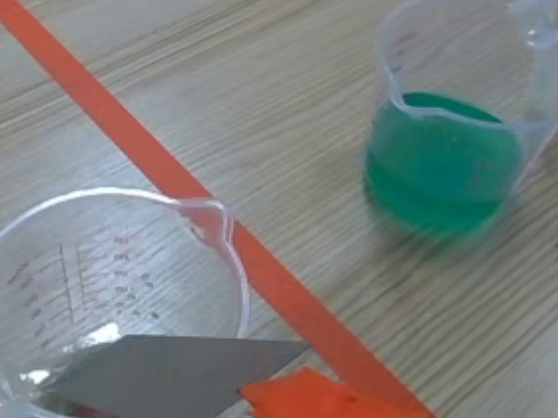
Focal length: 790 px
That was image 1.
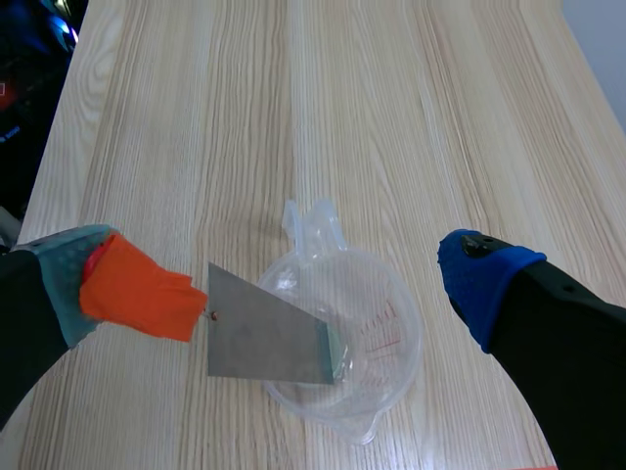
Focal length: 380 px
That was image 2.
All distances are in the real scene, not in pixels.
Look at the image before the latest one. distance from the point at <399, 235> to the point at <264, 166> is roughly 7.8 cm
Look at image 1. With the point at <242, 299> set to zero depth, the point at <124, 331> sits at 6.4 cm.
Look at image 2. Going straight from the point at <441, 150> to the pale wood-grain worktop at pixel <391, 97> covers 7.7 cm.
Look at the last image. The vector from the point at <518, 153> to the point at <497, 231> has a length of 10.6 cm.
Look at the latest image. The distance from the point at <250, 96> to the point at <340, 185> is 12.5 cm.
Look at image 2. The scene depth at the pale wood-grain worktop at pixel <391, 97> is 39.9 cm.
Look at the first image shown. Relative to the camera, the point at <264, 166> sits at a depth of 41.7 cm.
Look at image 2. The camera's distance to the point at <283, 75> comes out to 38.4 cm.
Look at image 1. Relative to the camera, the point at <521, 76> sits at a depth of 40.1 cm.
